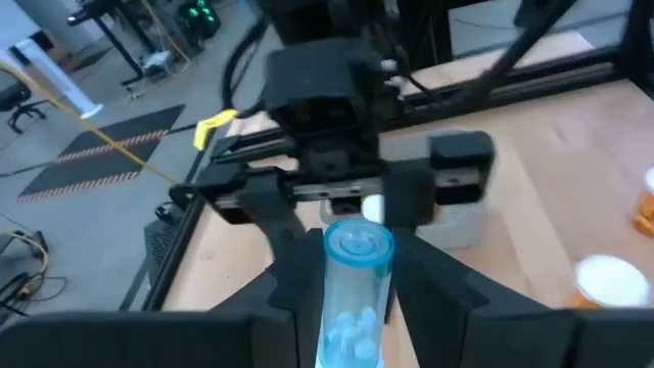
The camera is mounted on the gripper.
[request] Printed on a clear overhead transparency and flipped over, which side of the small bottle near (360, 245) would the white cap near (611, 282) show up on, right or left?
[reply] left
[request] Which way would you flick the white cap near (611, 282), right or left from the camera's view, to widen its gap to the small bottle near (360, 245)?
[reply] right
